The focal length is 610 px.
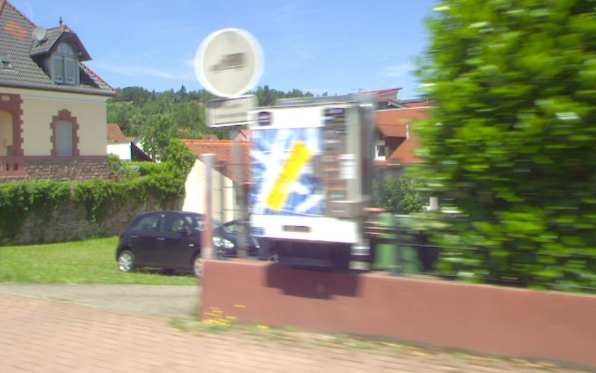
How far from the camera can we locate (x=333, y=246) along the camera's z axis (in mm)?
4789

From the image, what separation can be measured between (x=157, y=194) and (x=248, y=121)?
28.4 m

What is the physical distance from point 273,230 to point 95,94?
34.2 metres

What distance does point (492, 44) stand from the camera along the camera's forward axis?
4347 mm

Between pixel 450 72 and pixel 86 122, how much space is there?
34.9m

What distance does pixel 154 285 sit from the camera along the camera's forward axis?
9.92 metres

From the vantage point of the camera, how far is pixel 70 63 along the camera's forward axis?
35.4 m

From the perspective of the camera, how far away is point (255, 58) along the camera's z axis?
551 centimetres

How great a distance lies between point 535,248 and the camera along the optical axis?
4304 mm

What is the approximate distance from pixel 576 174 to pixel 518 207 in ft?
1.44

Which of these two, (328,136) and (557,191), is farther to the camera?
(328,136)

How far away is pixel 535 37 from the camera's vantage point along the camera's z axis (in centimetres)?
432

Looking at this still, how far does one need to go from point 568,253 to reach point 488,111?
1094mm

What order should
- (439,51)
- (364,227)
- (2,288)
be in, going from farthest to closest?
(2,288)
(439,51)
(364,227)

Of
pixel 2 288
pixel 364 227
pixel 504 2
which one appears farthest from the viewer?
pixel 2 288

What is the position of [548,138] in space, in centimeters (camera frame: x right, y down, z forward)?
(170, -32, 421)

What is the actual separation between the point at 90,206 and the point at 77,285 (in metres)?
22.4

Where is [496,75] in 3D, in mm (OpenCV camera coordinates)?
(1363, -741, 4253)

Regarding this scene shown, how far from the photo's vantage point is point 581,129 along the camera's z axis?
158 inches

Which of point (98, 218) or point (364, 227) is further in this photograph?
point (98, 218)

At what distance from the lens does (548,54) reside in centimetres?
412

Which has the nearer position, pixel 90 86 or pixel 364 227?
pixel 364 227

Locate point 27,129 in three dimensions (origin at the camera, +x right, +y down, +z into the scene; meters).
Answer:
(-15.10, -3.07, 33.15)
